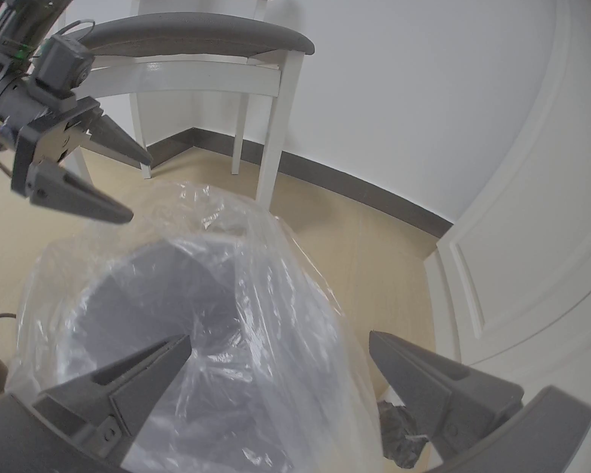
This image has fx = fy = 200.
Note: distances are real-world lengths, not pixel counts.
The Euclidean distance from the spot at pixel (374,116) to the spot at pixel (287,76) measures 47.5 centimeters.
Between the spot at pixel (287,76) and the spot at pixel (356,216), the lens is nearest to the spot at pixel (287,76).
Of the spot at pixel (374,116) and the spot at pixel (332,151), the camera is farther from the spot at pixel (332,151).
The distance between the lens and the spot at pixel (307,232) is 58.6 centimeters.
